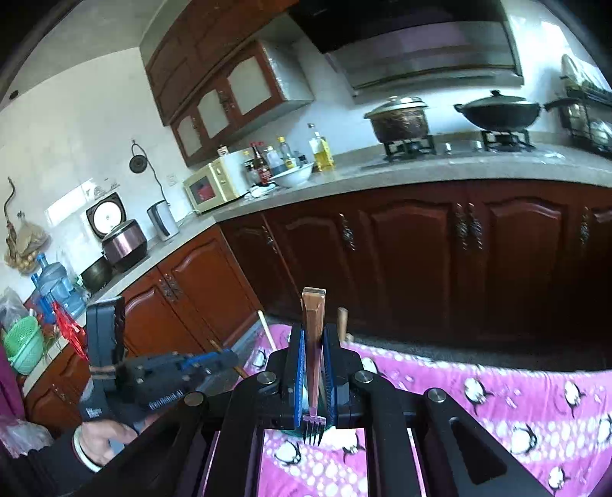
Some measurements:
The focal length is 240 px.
[request] Which has more distance from the camera: the spot at pixel (356, 408) or the spot at pixel (203, 246)? Answer in a sentence.
[reply] The spot at pixel (203, 246), it's more distant.
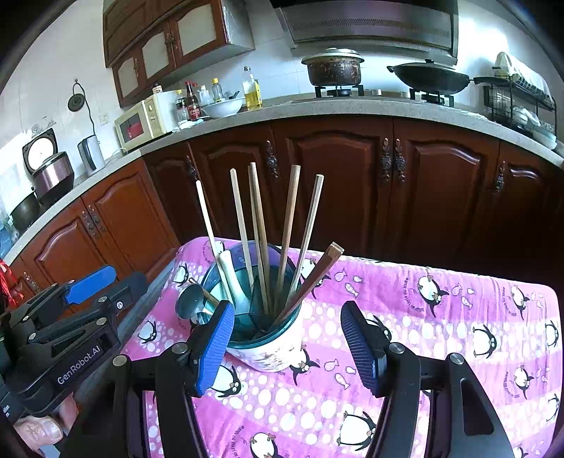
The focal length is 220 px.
[request] Which has more distance from the camera: the spot at pixel (164, 193) or the spot at pixel (258, 130)? Answer in a sentence.
[reply] The spot at pixel (164, 193), it's more distant.
